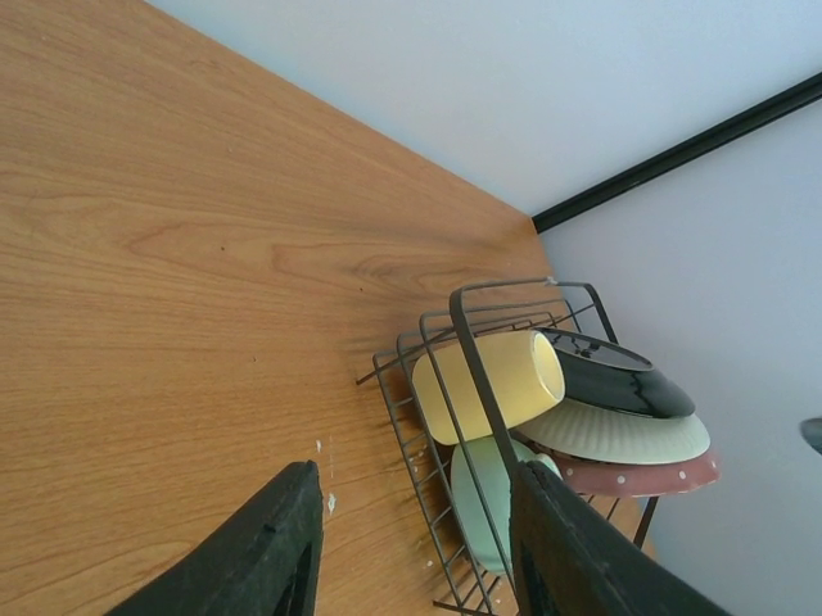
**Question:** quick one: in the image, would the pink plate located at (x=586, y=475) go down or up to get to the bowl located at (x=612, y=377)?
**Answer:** up

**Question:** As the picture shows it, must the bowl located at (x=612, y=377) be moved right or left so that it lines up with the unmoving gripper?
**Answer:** left

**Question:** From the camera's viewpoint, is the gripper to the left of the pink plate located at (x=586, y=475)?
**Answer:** yes

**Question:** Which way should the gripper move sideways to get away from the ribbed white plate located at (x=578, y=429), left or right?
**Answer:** left

